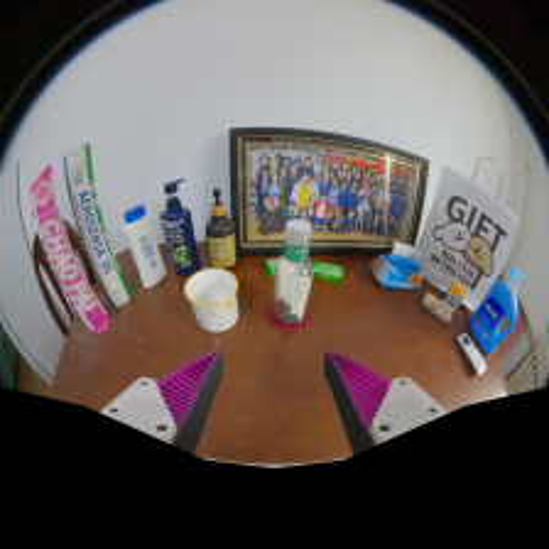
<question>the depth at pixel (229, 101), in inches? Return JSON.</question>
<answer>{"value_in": 16}</answer>
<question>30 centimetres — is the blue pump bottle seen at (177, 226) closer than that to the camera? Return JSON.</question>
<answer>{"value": false}</answer>
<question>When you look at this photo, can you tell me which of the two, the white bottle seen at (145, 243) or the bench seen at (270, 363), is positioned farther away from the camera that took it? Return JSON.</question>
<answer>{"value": "white bottle"}</answer>
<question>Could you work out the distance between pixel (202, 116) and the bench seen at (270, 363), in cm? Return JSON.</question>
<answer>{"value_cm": 60}</answer>
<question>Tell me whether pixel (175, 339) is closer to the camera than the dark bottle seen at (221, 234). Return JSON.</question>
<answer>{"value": true}</answer>
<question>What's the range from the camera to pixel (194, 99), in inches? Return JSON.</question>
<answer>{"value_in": 15}</answer>
